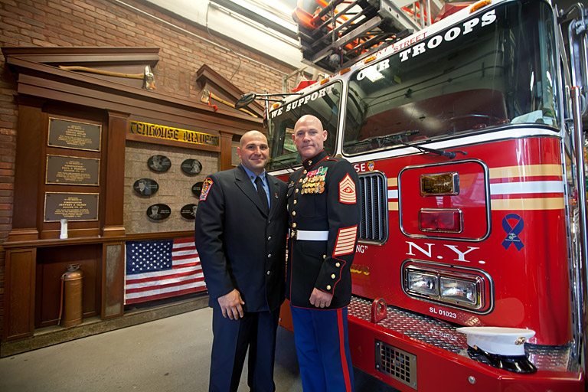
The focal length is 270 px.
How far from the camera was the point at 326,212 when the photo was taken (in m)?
1.60

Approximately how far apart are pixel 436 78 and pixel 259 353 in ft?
7.41

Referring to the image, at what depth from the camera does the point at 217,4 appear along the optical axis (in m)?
5.24

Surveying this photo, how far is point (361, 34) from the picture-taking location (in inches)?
99.7

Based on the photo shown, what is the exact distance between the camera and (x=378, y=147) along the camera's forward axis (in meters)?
2.02

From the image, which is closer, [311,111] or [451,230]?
[451,230]

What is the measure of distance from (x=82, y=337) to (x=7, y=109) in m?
2.98

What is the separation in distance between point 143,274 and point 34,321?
1229mm

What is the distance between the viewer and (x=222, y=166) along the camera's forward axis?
4902mm

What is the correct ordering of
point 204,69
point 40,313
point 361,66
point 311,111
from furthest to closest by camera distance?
point 204,69
point 40,313
point 311,111
point 361,66

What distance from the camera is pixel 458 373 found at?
1.22 m

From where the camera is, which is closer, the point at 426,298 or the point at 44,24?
the point at 426,298

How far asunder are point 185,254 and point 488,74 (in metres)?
4.43

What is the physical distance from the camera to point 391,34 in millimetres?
2590

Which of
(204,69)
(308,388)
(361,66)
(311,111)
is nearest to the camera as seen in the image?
(308,388)

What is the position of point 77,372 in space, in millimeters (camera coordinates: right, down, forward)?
(-2121, 1730, 2670)

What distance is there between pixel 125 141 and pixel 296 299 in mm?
3705

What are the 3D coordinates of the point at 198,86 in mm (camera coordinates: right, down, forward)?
(-1763, -2017, 5035)

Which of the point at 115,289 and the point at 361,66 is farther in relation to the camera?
the point at 115,289

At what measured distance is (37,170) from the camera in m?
3.38

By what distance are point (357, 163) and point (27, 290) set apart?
4.02m

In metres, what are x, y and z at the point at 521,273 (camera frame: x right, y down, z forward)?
(1.13, 0.39, 1.36)

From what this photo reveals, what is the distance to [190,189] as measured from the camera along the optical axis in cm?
462
